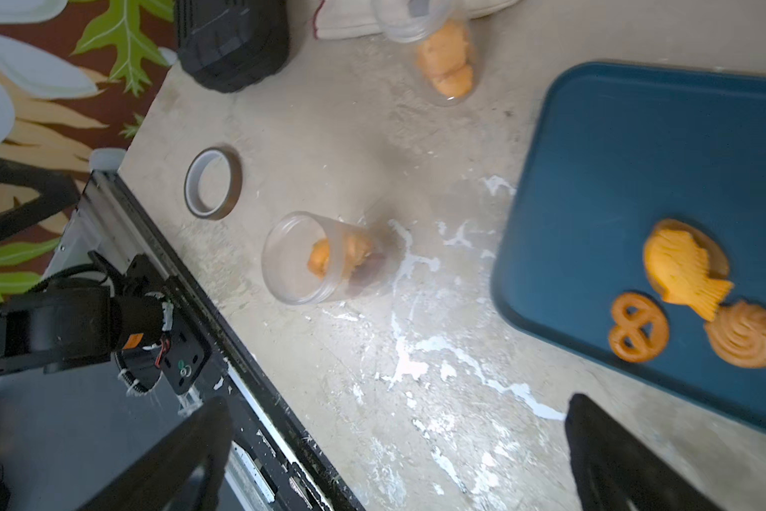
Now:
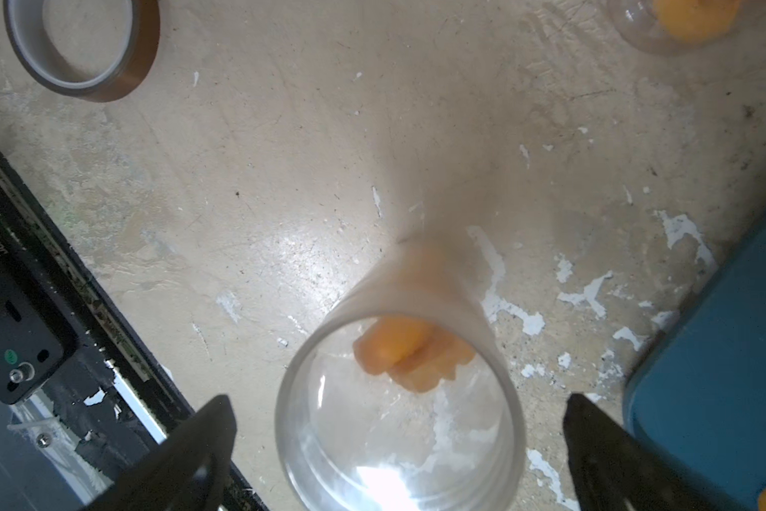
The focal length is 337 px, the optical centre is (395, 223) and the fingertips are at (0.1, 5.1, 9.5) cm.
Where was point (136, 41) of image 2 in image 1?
[232, 187]
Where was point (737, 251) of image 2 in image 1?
[521, 183]
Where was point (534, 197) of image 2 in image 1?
[416, 194]
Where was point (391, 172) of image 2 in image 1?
[346, 206]
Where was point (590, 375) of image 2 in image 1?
[475, 286]
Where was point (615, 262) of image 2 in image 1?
[467, 214]
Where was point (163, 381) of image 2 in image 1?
[252, 365]
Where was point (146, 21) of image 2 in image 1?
[236, 177]
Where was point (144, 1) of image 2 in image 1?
[235, 169]
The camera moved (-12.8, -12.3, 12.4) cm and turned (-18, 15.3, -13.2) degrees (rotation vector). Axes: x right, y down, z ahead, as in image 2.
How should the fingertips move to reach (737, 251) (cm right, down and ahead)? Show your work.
In image 1: (521, 183)
Lens distortion: small
Corrected for the turn = (521, 183) rotated by (18, -15.3, 13.2) degrees = (449, 96)
Shift in x = 449 - 737 = -288 px
Pixels from centre = 449 - 395 = 54 px
Depth = (focal length × move right - pixels from centre × move ahead) / shift = (337 × (-12.8) - 54 × 12.4) / (-288) = (-4313.6 - 669.6) / (-288) = -4983.2 / (-288) = 17.3 cm
Right of the camera = (x - centre x) × depth / focal length = (737 - 395) × 17.3 / 337 = 17.6 cm
Down from the camera = (y - centre y) × depth / focal length = (251 - 223) × 17.3 / 337 = 1.4 cm
From the fingertips = (right, down, depth) - fingertips = (17.6, 1.4, 17.3) - (0.1, 5.1, 9.5) = (17.5, -3.7, 7.8) cm
Would the fingertips close on that exact spot? no
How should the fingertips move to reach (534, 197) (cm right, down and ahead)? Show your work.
In image 1: (416, 194)
Lens distortion: small
Corrected for the turn = (416, 194) rotated by (18, -15.3, 13.2) degrees = (343, 75)
Shift in x = 343 - 534 = -191 px
Pixels from centre = 343 - 395 = -52 px
Depth = (focal length × move right - pixels from centre × move ahead) / shift = (337 × (-12.8) - (-52) × 12.4) / (-191) = (-4313.6 - (-644.8)) / (-191) = -3668.8 / (-191) = 19.2 cm
Right of the camera = (x - centre x) × depth / focal length = (534 - 395) × 19.2 / 337 = 7.9 cm
Down from the camera = (y - centre y) × depth / focal length = (197 - 223) × 19.2 / 337 = -1.5 cm
From the fingertips = (right, down, depth) - fingertips = (7.9, -1.5, 19.2) - (0.1, 5.1, 9.5) = (7.8, -6.6, 9.7) cm
Would the fingertips close on that exact spot? no
